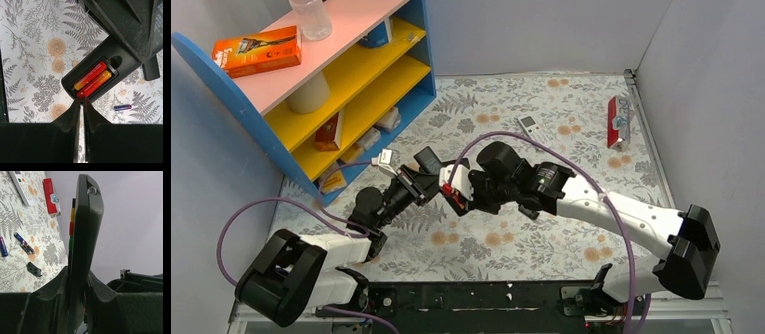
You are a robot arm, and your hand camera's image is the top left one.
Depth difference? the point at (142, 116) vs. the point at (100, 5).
23.2 centimeters

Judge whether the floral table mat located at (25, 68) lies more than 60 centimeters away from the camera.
no

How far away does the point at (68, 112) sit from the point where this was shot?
9.8 centimeters

